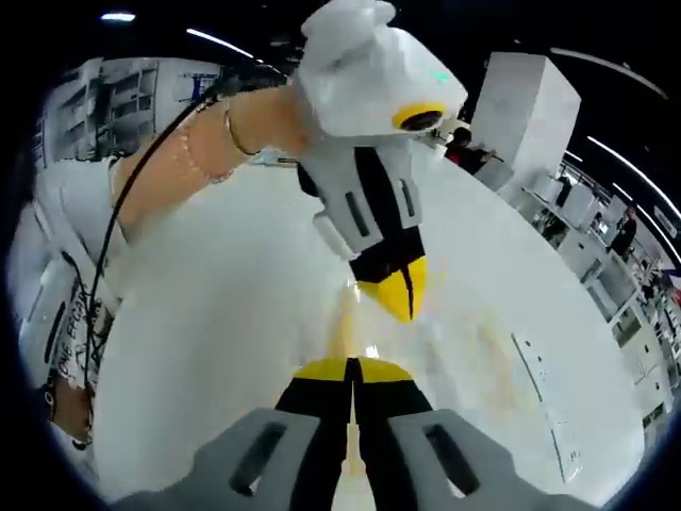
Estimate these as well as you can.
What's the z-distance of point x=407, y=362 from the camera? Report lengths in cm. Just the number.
22.0
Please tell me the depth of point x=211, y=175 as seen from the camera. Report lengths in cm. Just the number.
16.5
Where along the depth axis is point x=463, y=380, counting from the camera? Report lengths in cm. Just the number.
20.8
